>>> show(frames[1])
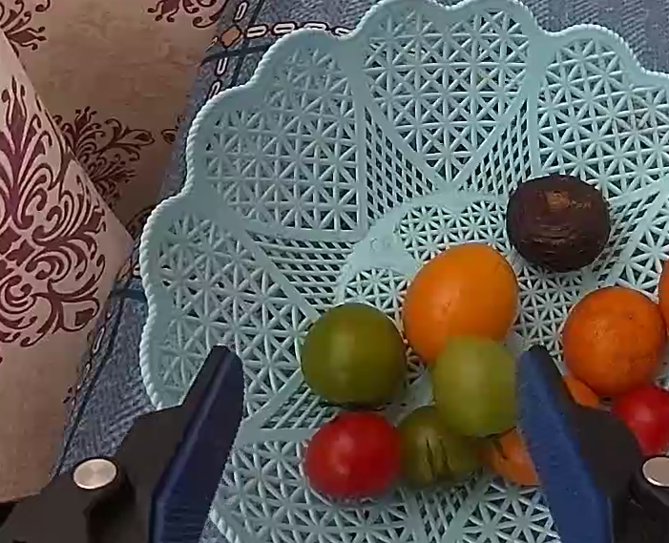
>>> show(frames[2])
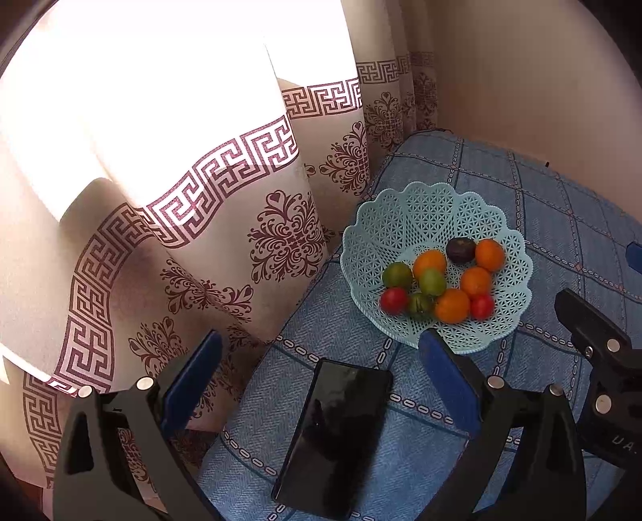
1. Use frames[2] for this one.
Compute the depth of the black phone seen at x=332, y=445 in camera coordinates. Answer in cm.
roughly 18.4 cm
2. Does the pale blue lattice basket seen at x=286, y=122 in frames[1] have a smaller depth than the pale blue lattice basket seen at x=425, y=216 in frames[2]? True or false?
true
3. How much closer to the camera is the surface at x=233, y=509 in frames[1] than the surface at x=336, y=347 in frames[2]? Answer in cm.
10.7 cm
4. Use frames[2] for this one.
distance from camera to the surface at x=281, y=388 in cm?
roughly 23.1 cm
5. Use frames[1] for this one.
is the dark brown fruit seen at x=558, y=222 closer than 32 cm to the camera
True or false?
true
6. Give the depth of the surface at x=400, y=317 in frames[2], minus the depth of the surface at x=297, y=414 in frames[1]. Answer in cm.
5.1 cm
